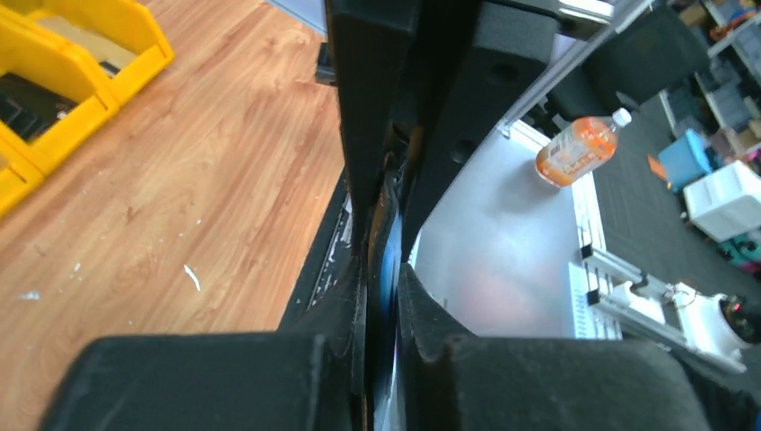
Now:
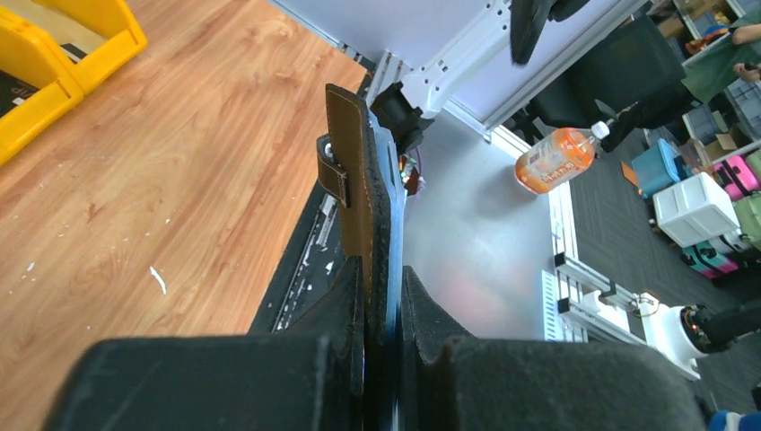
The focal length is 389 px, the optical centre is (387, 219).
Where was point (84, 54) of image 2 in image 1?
[118, 69]
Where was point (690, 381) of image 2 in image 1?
[731, 373]
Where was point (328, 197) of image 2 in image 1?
[349, 195]
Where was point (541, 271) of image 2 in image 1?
[568, 264]
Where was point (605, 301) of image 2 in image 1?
[637, 292]
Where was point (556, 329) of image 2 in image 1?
[587, 322]
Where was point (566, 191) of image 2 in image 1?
[590, 183]
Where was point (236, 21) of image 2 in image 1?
[256, 32]
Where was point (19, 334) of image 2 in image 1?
[69, 329]
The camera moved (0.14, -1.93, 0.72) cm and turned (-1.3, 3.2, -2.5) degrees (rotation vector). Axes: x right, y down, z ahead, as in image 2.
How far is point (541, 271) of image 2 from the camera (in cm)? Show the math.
Match in image 1: (568, 264)
Lens distortion: small
With the camera's turn undone = (568, 264) rotated by (1.3, -3.2, 2.5) degrees = (540, 261)
Shift in y = 261 - 271 = -10 px
Pixels from centre = 261 - 219 = 42 px
Depth = (focal length * move down - pixels from centre * move ahead) / shift = (389 * (-1.93) - 42 * 0.72) / (-10) = (-750.77 - 30.24) / (-10) = -781.01 / (-10) = 78.1 cm
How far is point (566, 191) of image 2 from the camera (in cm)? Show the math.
Match in image 1: (590, 183)
Lens distortion: small
With the camera's turn undone = (590, 183) rotated by (1.3, -3.2, 2.5) degrees = (565, 183)
Shift in y = 183 - 191 = -8 px, too small to triangulate
Estimated depth ~ 100.3 cm
